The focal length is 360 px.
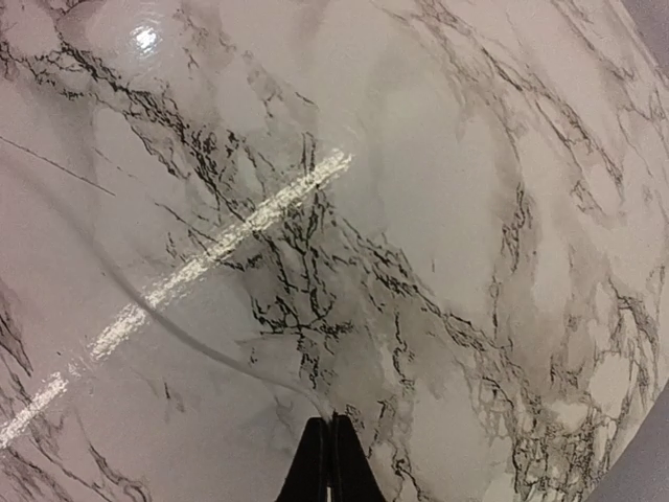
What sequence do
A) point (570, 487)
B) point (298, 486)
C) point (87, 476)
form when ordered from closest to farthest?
point (298, 486)
point (87, 476)
point (570, 487)

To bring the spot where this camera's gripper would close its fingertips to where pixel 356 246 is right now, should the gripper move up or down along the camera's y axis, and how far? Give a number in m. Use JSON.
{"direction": "up", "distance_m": 0.053}

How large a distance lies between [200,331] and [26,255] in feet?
0.271

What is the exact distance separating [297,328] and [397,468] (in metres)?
0.081

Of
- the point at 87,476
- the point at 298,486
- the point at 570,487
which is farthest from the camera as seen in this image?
the point at 570,487

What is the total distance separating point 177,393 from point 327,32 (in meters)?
0.163

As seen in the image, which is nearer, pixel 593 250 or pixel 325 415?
pixel 325 415

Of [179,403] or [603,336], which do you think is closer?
[179,403]

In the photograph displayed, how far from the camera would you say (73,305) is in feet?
0.385

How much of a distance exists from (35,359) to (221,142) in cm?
12.1

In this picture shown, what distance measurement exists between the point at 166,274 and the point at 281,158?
6.2cm

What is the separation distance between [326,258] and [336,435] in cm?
7.1

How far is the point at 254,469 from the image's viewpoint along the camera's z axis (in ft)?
0.422

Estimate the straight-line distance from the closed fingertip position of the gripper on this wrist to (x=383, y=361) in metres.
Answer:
0.052

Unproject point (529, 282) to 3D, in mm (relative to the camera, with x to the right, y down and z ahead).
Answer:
(98, 17, 155)

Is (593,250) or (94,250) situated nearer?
(94,250)

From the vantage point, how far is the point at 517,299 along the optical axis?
0.504 ft

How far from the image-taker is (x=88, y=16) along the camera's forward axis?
0.119 m

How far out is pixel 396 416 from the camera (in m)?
0.141

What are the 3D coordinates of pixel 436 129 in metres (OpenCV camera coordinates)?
(0.049, -0.052, 0.148)

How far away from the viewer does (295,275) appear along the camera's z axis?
0.441 feet

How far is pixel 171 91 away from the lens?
127mm

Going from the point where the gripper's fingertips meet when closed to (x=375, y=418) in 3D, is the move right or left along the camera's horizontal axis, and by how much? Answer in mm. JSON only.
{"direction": "right", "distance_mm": 20}

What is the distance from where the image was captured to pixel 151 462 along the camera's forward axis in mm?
120

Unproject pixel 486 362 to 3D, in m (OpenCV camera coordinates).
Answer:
(0.074, 0.053, 0.149)

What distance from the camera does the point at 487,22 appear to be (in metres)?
0.157

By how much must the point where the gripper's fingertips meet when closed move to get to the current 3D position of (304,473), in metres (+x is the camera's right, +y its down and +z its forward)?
(-0.006, -0.005, -0.029)
